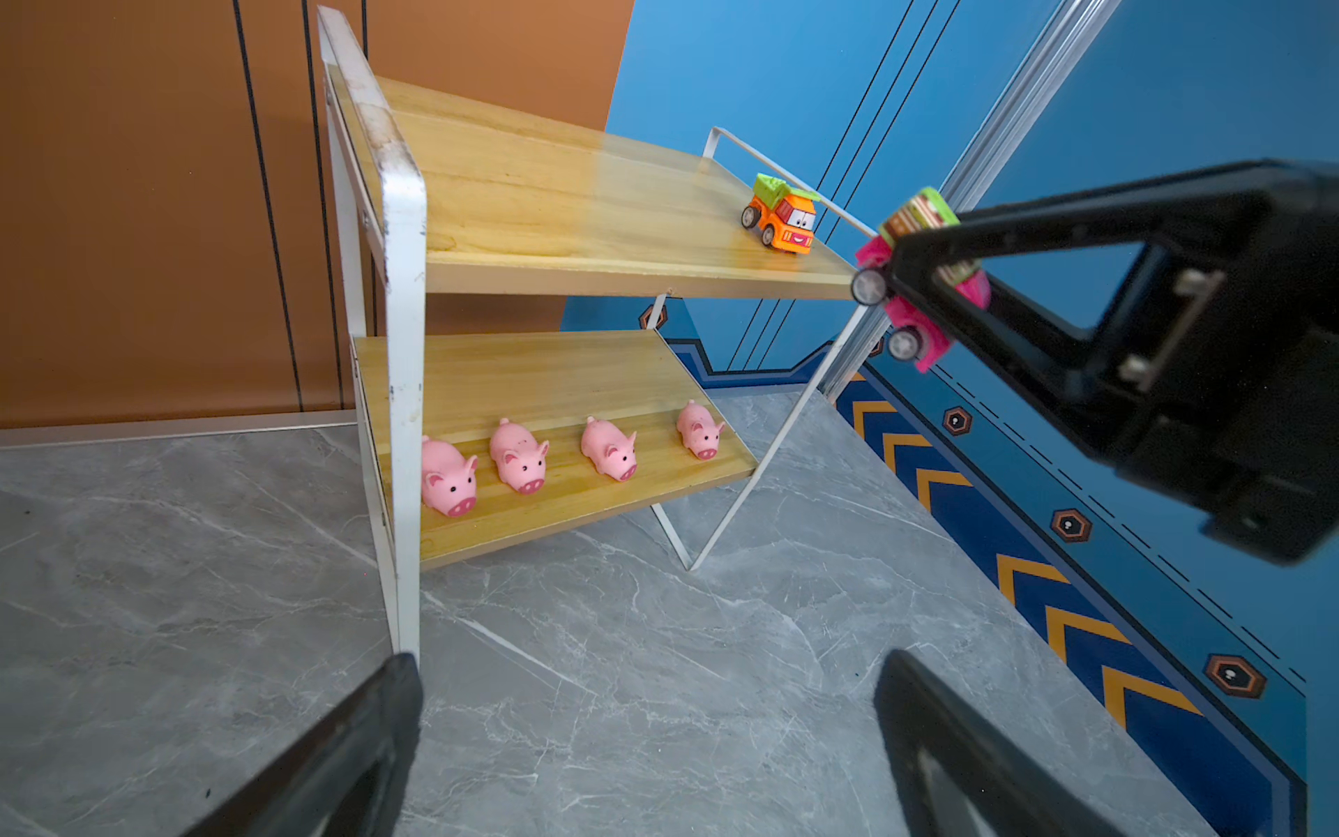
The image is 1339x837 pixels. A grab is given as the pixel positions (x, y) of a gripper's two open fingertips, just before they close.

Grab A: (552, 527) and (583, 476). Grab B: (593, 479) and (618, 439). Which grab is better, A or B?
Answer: B

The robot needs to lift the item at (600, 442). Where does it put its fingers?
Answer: [[551, 439], [655, 460]]

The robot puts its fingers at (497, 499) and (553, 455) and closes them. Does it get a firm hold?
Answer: Yes

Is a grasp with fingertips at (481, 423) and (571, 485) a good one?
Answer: Yes

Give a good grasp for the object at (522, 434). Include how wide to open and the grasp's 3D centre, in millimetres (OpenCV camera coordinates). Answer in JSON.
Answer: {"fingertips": [[483, 441], [554, 485]], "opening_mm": 58, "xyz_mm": [-93, 35, 324]}

